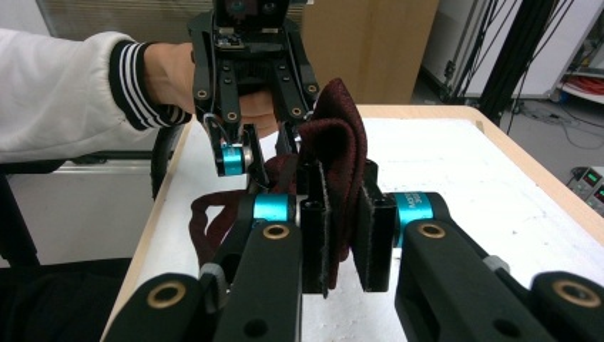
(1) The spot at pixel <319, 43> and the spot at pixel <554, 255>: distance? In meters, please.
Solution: 1.744 m
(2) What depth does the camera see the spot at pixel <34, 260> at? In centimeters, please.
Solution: 51.9 cm
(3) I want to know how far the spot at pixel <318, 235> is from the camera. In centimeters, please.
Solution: 8.1 cm
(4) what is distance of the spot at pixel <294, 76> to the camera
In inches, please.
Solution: 7.8 in
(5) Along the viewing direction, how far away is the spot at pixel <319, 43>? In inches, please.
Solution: 72.9 in
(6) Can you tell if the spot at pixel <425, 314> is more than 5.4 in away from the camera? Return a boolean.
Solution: false
